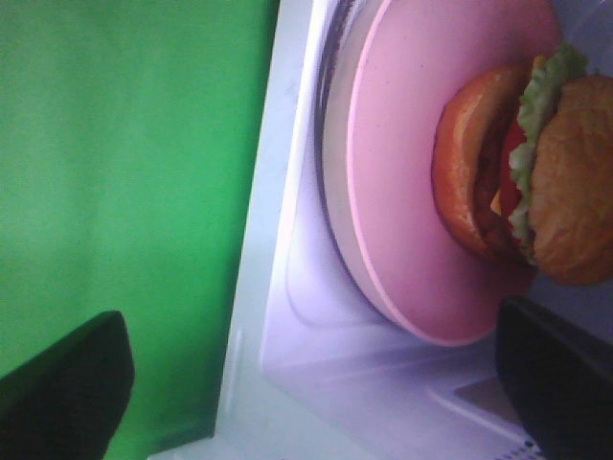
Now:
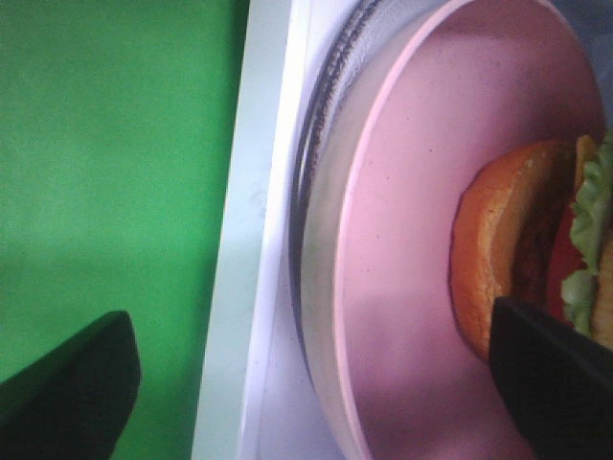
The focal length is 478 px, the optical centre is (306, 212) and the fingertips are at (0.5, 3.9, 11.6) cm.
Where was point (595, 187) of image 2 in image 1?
[538, 86]
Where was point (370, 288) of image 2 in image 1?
[373, 163]
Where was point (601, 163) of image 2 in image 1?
[546, 70]
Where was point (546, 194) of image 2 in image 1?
[510, 103]
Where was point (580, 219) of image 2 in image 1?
[526, 107]
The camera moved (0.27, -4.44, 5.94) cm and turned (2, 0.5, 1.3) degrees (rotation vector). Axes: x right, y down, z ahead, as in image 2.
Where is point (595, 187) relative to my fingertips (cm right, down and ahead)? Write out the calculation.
Same point in image 1: (538, 86)
Lens distortion: small
With the camera's turn undone = (538, 86) rotated by (-2, -0.5, -1.3) degrees = (528, 99)
Parallax in y = 99 − 187 = -88 px
Pixels from centre = 99 − 212 = -113 px
Depth = (focal length × move down − pixels from centre × move ahead) ÷ parallax = (478 × (-4.44) − (-113) × 5.94) ÷ (-88) = (-2122.32 − (-671.22)) ÷ (-88) = -1451.1 ÷ (-88) = 16.5 cm
Right of the camera ≈ 9.8 cm
Down from the camera ≈ -0.9 cm
From the fingertips = (right, down, depth) − fingertips = (9.8, -0.9, 16.5) − (0.5, 3.9, 11.6) = (9.3, -4.8, 4.9) cm
Between the fingers? no
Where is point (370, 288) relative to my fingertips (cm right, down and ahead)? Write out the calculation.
Same point in image 1: (373, 163)
Lens distortion: small
With the camera's turn undone = (373, 163) rotated by (-2, -0.5, -1.3) degrees = (368, 178)
Parallax in y = 178 − 288 = -110 px
Pixels from centre = 178 − 212 = -34 px
Depth = (focal length × move down − pixels from centre × move ahead) ÷ parallax = (478 × (-4.44) − (-34) × 5.94) ÷ (-110) = (-2122.32 − (-201.96)) ÷ (-110) = -1920.36 ÷ (-110) = 17.5 cm
Right of the camera = (x − centre x) × depth ÷ focal length = (370 − 306) × 17.5 ÷ 478 = 2.3 cm
Down from the camera = (y − centre y) × depth ÷ focal length = (288 − 212) × 17.5 ÷ 478 = 2.8 cm
From the fingertips = (right, down, depth) − fingertips = (2.3, 2.8, 17.5) − (0.5, 3.9, 11.6) = (1.8, -1.1, 5.9) cm
Between the fingers? no
